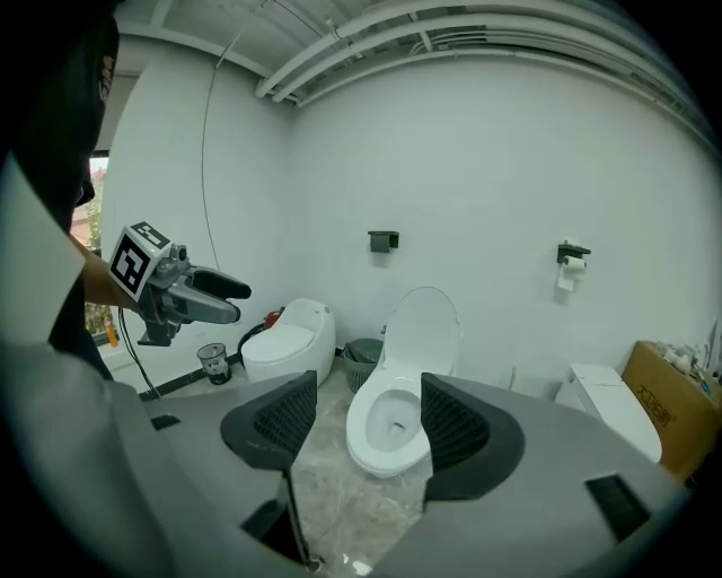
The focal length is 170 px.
[request] As seen in the photo, which lies farther from the camera: the point at [512, 269] or the point at [270, 149]?
[reply] The point at [270, 149]
[request] As seen in the photo, which lies farther from the camera: the point at [517, 326] or the bowl at [385, 434]?
[reply] The point at [517, 326]
[request] As seen in the photo, which lies farther from the camera: the point at [325, 355] or the point at [415, 419]?
[reply] The point at [325, 355]
[request] How far is the point at [468, 322] from where the picture was taken in mm?
[reply] 947mm
[request] Give me the range from the camera to the point at [218, 194]. In mm, please.
[reply] 1015mm
